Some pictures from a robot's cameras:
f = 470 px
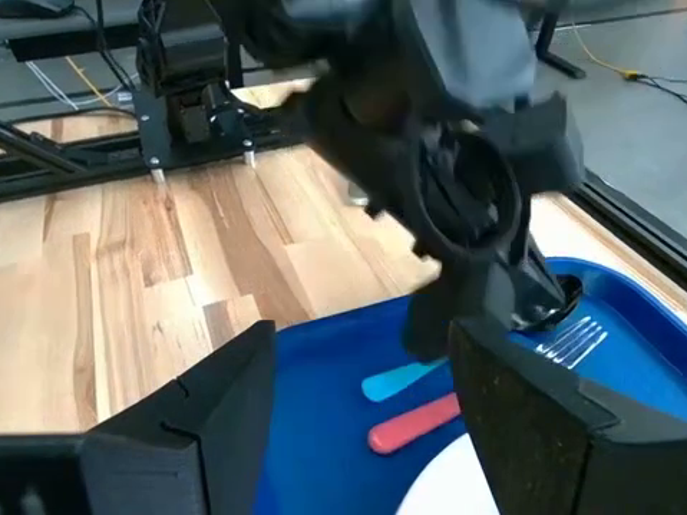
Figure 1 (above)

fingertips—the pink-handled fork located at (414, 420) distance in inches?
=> Roughly 9.1 inches.
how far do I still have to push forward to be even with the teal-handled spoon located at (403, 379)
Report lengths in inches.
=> 7.7 inches in the pointing direction.
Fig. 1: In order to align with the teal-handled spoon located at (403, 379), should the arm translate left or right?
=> Right.
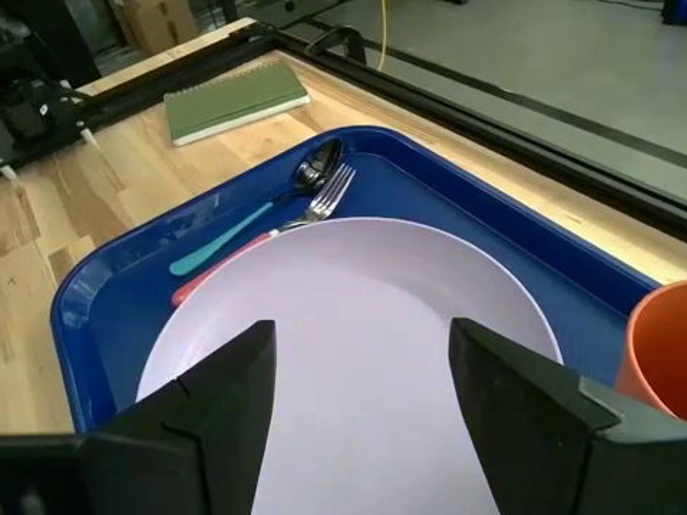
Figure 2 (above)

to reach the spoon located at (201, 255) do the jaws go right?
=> nope
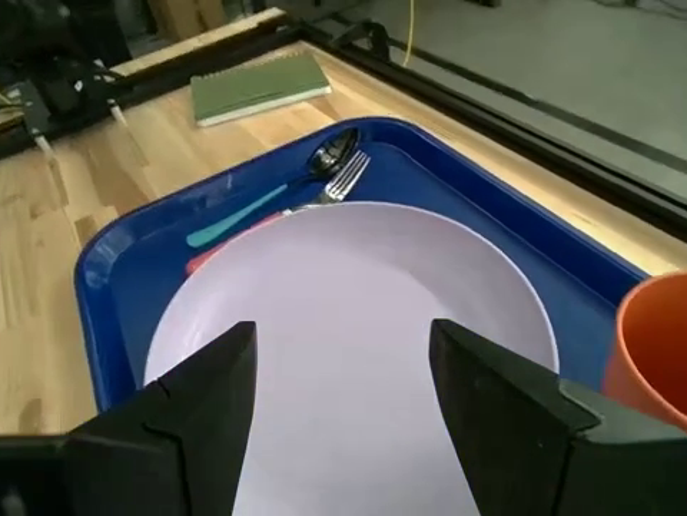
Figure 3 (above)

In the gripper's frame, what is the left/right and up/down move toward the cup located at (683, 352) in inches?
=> Correction is 6.6 inches right and 2.5 inches down.
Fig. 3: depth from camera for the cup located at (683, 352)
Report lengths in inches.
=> 8.7 inches or so.
